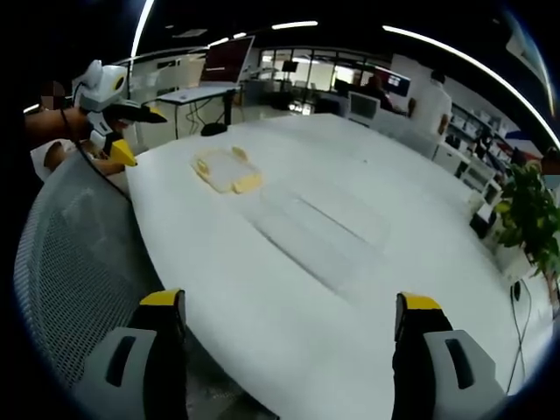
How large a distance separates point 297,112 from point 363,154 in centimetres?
417.2

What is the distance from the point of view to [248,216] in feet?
0.966

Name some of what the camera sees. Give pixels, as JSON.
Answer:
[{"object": "grey mesh chair", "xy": [74, 262]}]

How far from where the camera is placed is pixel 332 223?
12.05 inches

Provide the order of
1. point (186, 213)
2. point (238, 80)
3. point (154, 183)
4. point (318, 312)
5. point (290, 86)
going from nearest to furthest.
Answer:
point (318, 312), point (186, 213), point (154, 183), point (238, 80), point (290, 86)

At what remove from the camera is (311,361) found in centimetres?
14.7

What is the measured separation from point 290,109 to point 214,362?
16.272 ft

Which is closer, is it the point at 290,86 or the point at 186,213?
the point at 186,213

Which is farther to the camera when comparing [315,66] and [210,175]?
[315,66]

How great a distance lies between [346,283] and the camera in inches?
8.83

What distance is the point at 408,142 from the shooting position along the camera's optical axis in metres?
0.884

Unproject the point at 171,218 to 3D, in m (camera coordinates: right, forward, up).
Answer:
(-0.195, 0.266, -0.009)

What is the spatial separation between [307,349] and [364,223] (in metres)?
0.234

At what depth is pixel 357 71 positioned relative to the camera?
127.52 inches

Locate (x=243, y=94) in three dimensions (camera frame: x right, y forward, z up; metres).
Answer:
(-1.156, 4.067, 3.135)

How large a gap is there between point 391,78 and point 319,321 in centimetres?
375.7

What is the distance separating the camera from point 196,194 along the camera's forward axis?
1.045ft

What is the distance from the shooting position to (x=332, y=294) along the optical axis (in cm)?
21.1
